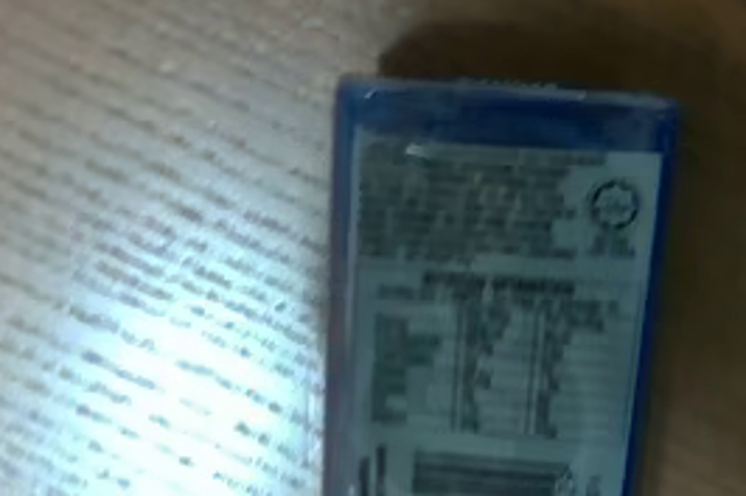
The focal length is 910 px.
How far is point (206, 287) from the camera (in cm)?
13.4
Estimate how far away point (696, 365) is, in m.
0.131
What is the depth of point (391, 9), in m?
0.123
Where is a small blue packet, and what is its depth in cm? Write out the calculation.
Location: (497, 379)
Endpoints: (326, 366), (644, 397)
Span in the image = sqrt((644 - 326)^2 + (397 - 366)^2) = 320 px
Real span ≈ 3.9 cm
Depth = focal length * real span / span in the image = 910 * 3.9 / 320 = 11.1 cm
